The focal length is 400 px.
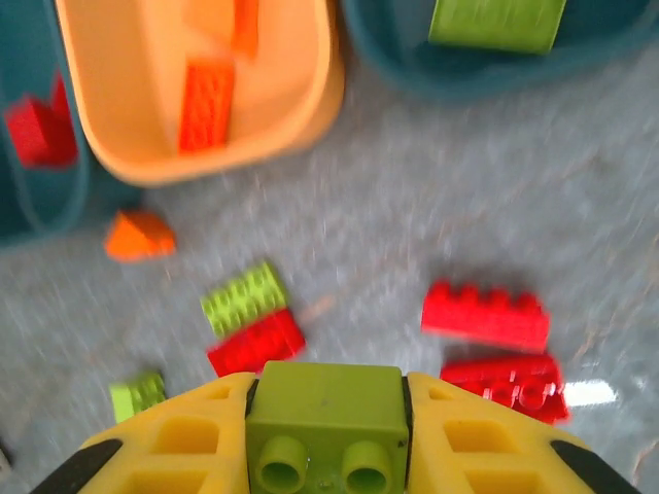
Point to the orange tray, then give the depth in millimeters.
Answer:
(309, 103), 196 millimeters

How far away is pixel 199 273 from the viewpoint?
0.305 meters

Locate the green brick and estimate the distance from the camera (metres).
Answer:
(324, 417), 0.074 metres

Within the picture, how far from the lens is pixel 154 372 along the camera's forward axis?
0.326 m

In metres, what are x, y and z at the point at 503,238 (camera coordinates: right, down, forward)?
(0.099, -0.003, 0.234)

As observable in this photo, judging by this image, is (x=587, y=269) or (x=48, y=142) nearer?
(x=587, y=269)

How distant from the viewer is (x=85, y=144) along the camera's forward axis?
245mm

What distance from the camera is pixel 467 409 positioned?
0.073 meters

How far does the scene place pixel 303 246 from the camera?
0.904ft

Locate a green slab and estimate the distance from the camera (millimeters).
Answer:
(497, 21), 211 millimeters

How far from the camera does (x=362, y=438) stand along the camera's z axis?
0.072 meters

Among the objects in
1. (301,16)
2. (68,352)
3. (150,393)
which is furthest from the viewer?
(68,352)

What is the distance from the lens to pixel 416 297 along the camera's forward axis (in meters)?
0.254

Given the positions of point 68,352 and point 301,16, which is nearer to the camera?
point 301,16

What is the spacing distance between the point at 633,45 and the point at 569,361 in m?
0.171

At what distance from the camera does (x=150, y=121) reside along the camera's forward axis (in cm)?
28.4

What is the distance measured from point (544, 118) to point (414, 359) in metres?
0.162

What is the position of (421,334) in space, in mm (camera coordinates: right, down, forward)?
(56, 58, 255)

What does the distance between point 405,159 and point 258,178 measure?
102mm

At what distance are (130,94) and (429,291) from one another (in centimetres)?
24.0
